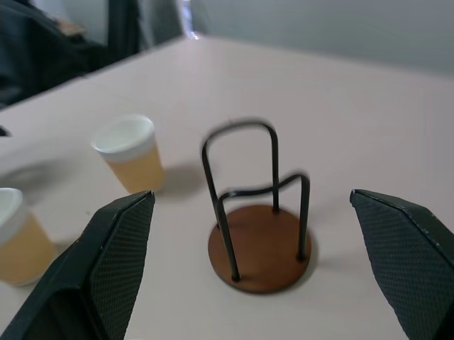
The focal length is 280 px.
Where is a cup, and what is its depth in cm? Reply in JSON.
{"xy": [140, 154], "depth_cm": 33.6}
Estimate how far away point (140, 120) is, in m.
0.355
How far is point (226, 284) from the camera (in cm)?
26.1
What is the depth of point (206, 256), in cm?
28.5
